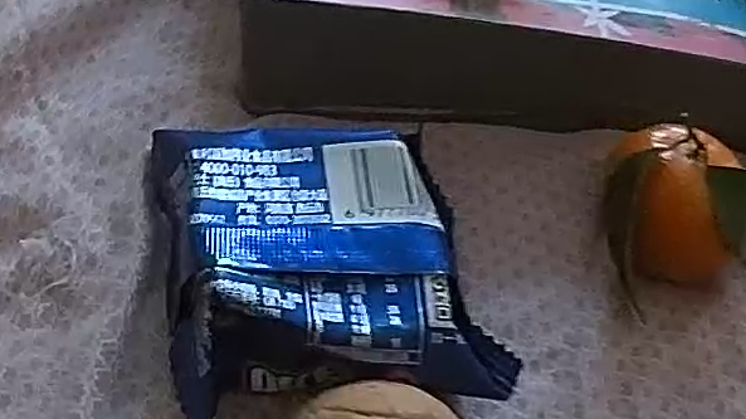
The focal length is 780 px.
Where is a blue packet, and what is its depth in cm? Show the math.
Pixel: (312, 257)
Endpoints: (167, 282), (450, 251)
Span in the image = √((450 - 167)² + (282 - 251)²) = 285 px
Physical span ≈ 5.4 cm
Distance from the camera = focal length × physical span / span in the image = 780 × 5.4 / 285 = 14.8 cm
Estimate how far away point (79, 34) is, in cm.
19.4
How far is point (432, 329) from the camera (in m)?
0.140
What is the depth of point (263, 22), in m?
0.175
